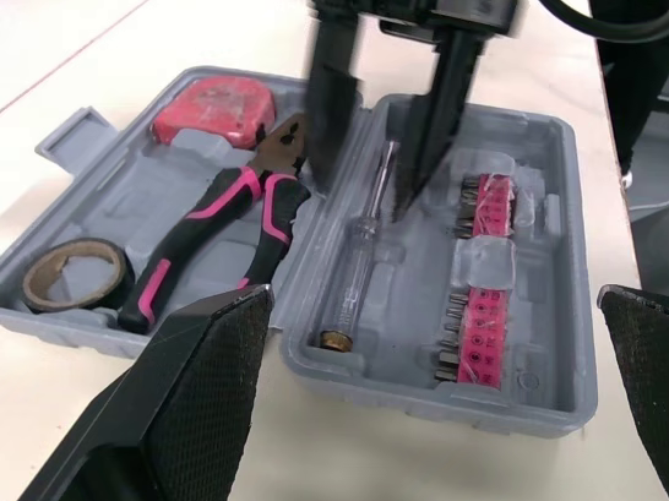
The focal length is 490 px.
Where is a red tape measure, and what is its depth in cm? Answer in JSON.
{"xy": [221, 99], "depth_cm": 28.6}
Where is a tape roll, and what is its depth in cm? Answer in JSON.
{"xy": [74, 272], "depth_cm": 21.2}
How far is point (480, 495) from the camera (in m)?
0.17
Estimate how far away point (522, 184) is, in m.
0.27
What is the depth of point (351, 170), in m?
0.26
